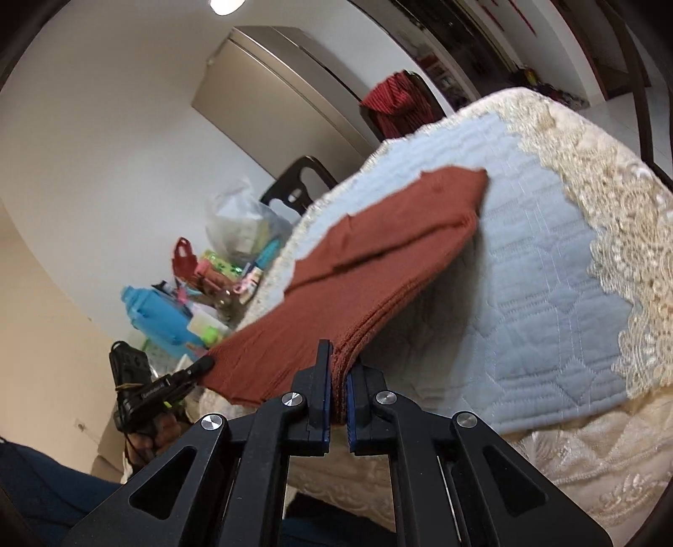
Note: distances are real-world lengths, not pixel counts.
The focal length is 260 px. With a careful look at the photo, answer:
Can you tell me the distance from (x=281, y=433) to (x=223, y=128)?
171.9cm

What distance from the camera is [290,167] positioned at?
40.91 inches

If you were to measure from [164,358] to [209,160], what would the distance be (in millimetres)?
1086

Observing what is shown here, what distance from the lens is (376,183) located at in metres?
0.555

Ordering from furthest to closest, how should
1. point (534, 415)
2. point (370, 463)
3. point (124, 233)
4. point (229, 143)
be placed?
point (229, 143), point (124, 233), point (370, 463), point (534, 415)

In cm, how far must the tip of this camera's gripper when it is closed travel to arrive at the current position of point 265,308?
46.0

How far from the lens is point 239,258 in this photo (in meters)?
1.120

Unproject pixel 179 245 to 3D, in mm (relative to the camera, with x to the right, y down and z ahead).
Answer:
(-671, -159, 972)

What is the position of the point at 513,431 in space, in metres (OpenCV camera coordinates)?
(0.104, 0.086, 0.104)

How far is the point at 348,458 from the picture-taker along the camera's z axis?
0.604 ft

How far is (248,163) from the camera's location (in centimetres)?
140.3

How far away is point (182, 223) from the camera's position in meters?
1.058

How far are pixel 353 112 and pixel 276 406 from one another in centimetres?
147.8

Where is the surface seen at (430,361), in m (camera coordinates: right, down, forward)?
(0.074, 0.061, 0.185)

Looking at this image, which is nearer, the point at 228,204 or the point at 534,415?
the point at 534,415

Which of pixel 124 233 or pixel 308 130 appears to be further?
pixel 308 130

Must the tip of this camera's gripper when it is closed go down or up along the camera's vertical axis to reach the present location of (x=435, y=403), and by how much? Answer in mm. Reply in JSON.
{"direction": "down", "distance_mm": 48}

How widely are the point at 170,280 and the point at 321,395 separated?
1.117 m

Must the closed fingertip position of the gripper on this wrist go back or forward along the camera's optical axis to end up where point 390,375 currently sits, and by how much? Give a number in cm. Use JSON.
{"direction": "forward", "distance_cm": 7.5}

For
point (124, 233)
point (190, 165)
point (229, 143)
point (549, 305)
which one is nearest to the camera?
point (549, 305)

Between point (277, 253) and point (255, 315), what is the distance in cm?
36.6

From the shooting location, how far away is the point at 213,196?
1004mm

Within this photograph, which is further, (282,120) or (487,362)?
(282,120)

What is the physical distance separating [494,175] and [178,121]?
165.4 cm

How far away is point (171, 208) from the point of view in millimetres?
1032

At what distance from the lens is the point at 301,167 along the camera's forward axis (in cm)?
103.0

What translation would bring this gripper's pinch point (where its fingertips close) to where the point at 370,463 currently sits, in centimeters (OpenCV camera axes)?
(2.8, 10.5, 3.7)
